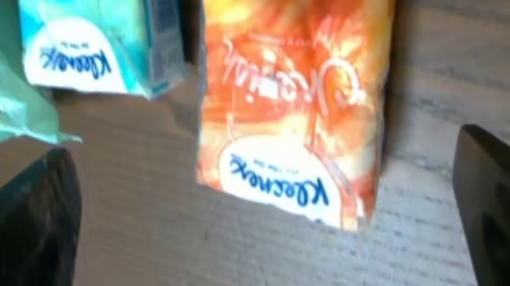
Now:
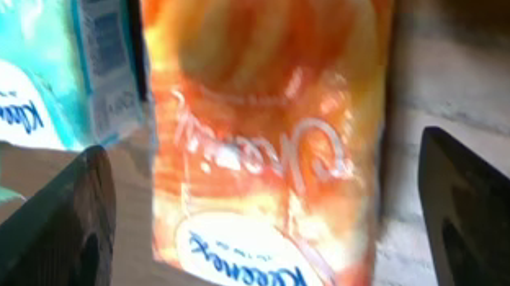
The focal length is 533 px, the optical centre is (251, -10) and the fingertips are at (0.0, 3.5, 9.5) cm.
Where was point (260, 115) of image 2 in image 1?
[296, 54]
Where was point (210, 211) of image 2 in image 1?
[250, 135]
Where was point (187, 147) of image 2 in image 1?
[235, 83]
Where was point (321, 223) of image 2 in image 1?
[339, 140]
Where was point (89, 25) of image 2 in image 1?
out of view
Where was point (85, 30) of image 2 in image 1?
out of view
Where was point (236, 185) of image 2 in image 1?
[274, 111]
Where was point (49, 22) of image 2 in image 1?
out of view
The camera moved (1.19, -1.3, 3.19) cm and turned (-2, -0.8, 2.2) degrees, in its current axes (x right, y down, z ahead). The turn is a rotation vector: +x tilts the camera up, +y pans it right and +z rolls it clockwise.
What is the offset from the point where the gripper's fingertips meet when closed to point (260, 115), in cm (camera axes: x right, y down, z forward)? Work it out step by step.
In image 1: (296, 54)
Lens distortion: small
With the camera's turn undone = (296, 54) rotated by (2, 0.8, -2.2) degrees = (305, 33)
Disparity in y = 33 - 115 = -82 px
Pixels from centre = 33 - (-10) = 43 px
Depth = (focal length · move down - pixels from centre · move ahead) / disparity = (533 · (-1.3) - 43 · 3.19) / (-82) = (-692.9 - 137.17) / (-82) = -830.07 / (-82) = 10.1 cm
Right of the camera = (x - centre x) · depth / focal length = (260 - 251) · 10.1 / 533 = 0.2 cm
Down from the camera = (y - centre y) · depth / focal length = (115 - (-10)) · 10.1 / 533 = 2.4 cm
From the fingertips = (right, down, depth) - fingertips = (0.2, 2.4, 10.1) - (0.0, 3.5, 9.5) = (0.2, -1.1, 0.6) cm
Between the fingers? maybe
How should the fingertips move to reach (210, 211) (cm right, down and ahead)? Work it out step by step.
In image 1: (250, 135)
Lens distortion: small
With the camera's turn undone = (250, 135) rotated by (2, 0.8, -2.2) degrees = (263, 115)
Disparity in y = 115 - 211 = -96 px
Pixels from centre = 115 - (-10) = 125 px
Depth = (focal length · move down - pixels from centre · move ahead) / disparity = (533 · (-1.3) - 125 · 3.19) / (-96) = (-692.9 - 398.75) / (-96) = -1091.65 / (-96) = 11.4 cm
Right of the camera = (x - centre x) · depth / focal length = (210 - 251) · 11.4 / 533 = -0.9 cm
Down from the camera = (y - centre y) · depth / focal length = (211 - (-10)) · 11.4 / 533 = 4.7 cm
From the fingertips = (right, down, depth) - fingertips = (-0.9, 4.7, 11.4) - (0.0, 3.5, 9.5) = (-0.9, 1.2, 1.9) cm
Between the fingers? no
